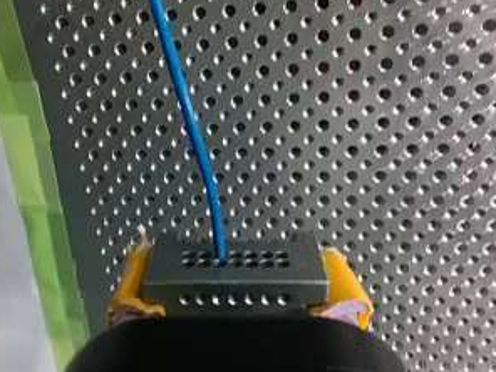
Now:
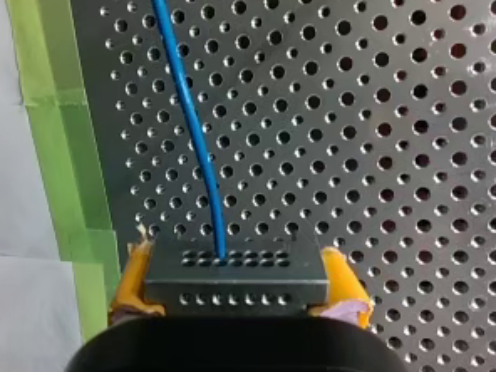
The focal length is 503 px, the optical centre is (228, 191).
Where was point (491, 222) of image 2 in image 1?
[381, 64]
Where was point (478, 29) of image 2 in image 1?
out of view
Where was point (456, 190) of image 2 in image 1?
[352, 34]
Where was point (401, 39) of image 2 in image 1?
out of view
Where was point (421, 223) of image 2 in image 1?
[321, 67]
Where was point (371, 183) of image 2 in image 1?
[277, 28]
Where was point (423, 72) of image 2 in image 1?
out of view
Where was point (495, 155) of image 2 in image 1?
out of view
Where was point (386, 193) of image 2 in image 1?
[291, 39]
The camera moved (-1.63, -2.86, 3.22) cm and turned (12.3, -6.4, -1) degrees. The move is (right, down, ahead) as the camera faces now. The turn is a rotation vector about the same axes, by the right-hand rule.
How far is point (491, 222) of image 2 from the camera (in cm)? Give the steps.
Match in image 1: (381, 64)
Lens distortion: small
Corrected for the turn = (381, 64) rotated by (-12.3, 6.4, 1) degrees = (441, 175)
Parallax in x = 441 - 491 = -50 px
Pixels from centre = 441 - 228 = 213 px
Depth = (focal length × move right - pixels from centre × move ahead) / parallax = (503 × (-1.63) - 213 × 3.22) / (-50) = (-819.89 - 685.86) / (-50) = -1505.75 / (-50) = 30.1 cm
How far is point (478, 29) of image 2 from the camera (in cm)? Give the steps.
Match in image 1: out of view, so can't triangulate
Depth by eye ≈ 27.4 cm
